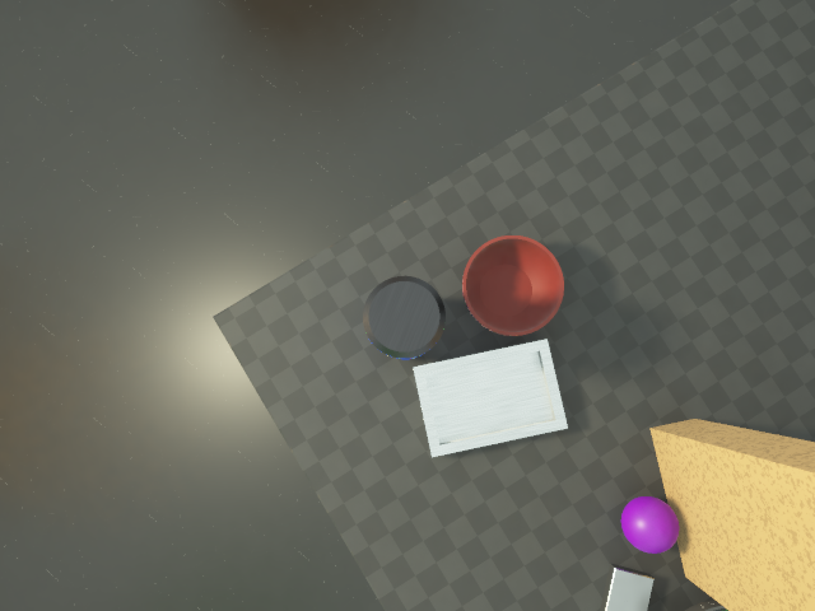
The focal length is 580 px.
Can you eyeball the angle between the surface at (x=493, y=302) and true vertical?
roughly 89°
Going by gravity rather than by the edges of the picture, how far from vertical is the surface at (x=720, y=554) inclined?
roughly 0°
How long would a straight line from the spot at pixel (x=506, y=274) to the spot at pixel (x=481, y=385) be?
roughly 10 centimeters
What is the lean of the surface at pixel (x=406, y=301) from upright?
roughly 90°
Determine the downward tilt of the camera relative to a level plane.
roughly 84°
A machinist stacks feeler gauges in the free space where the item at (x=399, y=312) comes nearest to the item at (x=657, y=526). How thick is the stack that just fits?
roughly 20 centimeters
